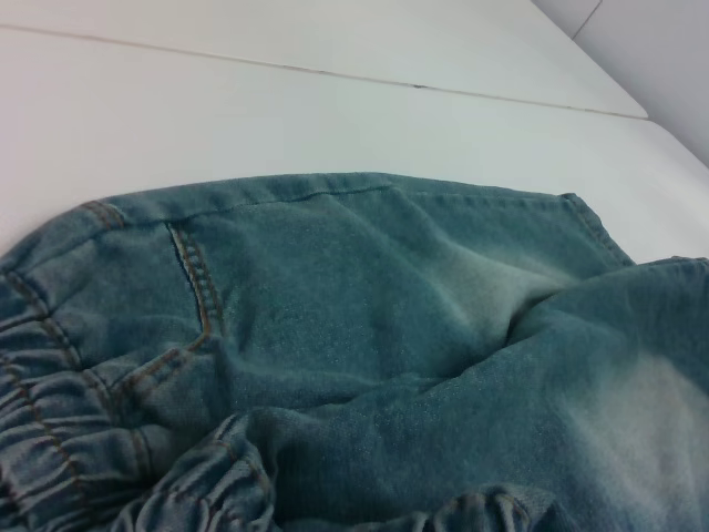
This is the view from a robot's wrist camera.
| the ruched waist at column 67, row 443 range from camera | 206 millimetres |
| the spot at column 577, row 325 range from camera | 380 millimetres |
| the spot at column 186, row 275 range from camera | 293 millimetres |
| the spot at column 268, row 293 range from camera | 312 millimetres |
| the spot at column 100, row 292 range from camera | 259 millimetres |
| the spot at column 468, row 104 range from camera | 617 millimetres |
